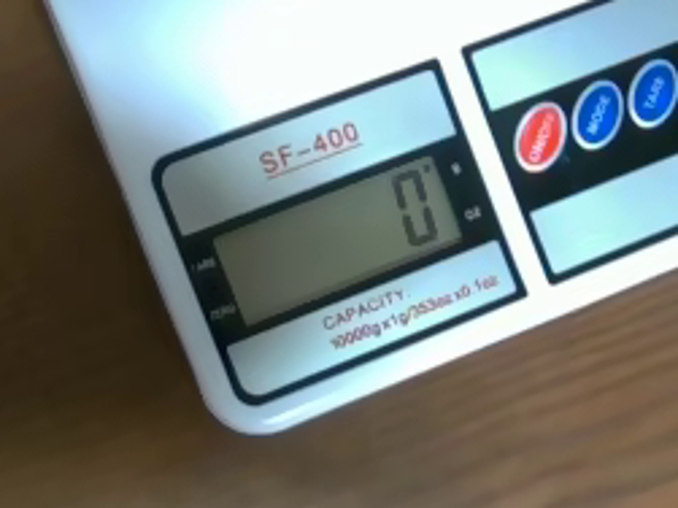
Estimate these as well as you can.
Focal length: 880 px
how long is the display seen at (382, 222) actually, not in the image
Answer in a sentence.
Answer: The physical length of the display seen at (382, 222) comes to roughly 5.1 cm.
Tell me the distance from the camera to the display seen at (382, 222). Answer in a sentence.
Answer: The distance from the camera to the display seen at (382, 222) is 18.8 cm.
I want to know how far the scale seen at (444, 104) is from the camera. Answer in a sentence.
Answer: As far as I can tell, the scale seen at (444, 104) is 19.0 cm from the camera.
